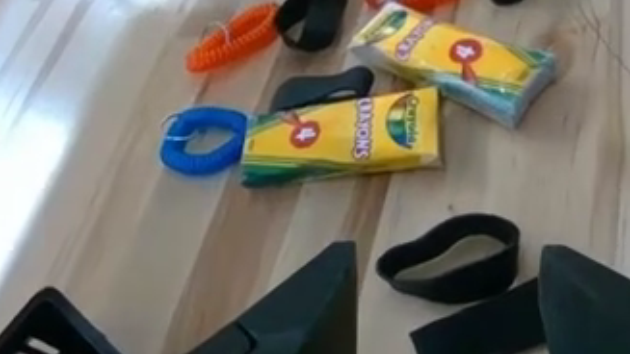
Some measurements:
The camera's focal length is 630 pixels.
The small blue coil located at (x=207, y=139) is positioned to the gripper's left.
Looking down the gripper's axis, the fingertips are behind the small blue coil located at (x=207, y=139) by 8.7 inches.
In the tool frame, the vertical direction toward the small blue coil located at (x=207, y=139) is down.
